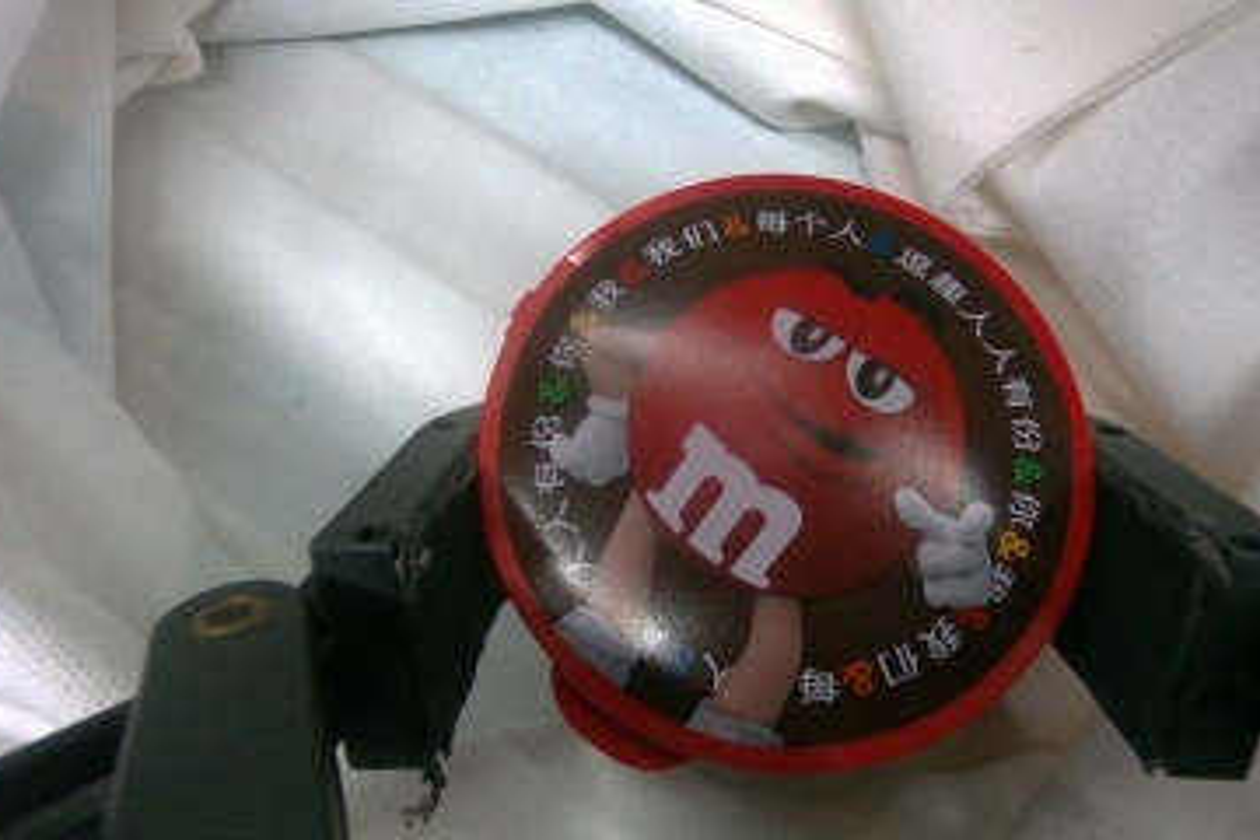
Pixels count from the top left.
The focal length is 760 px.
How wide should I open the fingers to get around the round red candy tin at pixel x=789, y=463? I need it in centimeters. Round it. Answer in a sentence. The real-world width of the round red candy tin at pixel x=789, y=463 is close to 7 cm.
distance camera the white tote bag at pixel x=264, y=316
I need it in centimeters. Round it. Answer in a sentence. Measured from the camera, the white tote bag at pixel x=264, y=316 is 16 cm away.
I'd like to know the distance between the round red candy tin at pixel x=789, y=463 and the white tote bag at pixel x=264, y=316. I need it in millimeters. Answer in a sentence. The segment joining the round red candy tin at pixel x=789, y=463 and the white tote bag at pixel x=264, y=316 has a length of 134 mm.
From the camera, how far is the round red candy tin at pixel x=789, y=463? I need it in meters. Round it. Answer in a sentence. Relative to the camera, the round red candy tin at pixel x=789, y=463 sits at a depth of 0.08 m.
